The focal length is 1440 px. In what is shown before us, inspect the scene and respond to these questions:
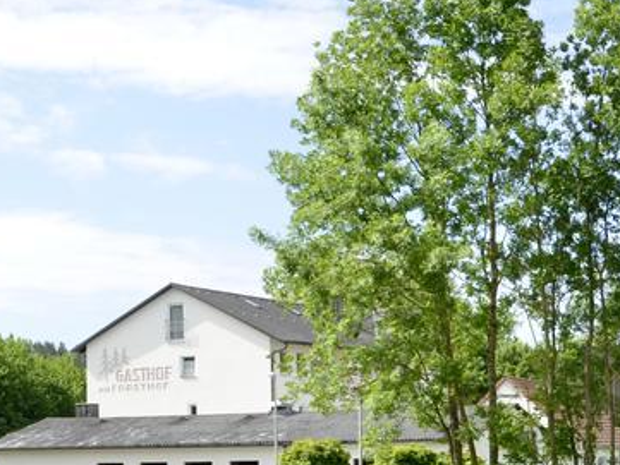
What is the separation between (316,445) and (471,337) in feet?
49.4

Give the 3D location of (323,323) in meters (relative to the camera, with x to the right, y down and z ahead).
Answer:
(0.35, 2.25, 35.66)

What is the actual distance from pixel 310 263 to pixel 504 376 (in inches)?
219

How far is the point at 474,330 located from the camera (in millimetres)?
34407

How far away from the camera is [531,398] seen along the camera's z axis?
33469 millimetres

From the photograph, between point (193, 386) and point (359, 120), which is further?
point (193, 386)

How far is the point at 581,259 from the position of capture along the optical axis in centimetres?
3214

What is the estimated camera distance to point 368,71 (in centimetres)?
3432

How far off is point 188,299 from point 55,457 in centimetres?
1017

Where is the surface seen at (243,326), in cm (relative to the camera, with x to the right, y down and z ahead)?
(-314, 447, 6823)

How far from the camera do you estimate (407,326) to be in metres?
34.3

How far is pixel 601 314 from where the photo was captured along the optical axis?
1267 inches

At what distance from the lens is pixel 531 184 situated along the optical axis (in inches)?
1256

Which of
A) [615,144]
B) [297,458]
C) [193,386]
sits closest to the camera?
[615,144]

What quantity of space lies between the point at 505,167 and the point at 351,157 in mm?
3648

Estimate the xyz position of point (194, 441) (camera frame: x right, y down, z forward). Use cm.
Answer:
(-491, 895, 6151)

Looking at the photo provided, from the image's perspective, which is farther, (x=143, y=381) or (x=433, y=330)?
(x=143, y=381)

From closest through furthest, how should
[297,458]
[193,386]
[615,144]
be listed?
[615,144] → [297,458] → [193,386]

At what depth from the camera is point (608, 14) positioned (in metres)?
31.9

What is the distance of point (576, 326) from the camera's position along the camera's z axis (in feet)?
108

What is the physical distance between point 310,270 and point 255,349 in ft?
108

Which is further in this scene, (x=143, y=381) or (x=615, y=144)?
(x=143, y=381)

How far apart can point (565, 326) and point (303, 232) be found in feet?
22.6
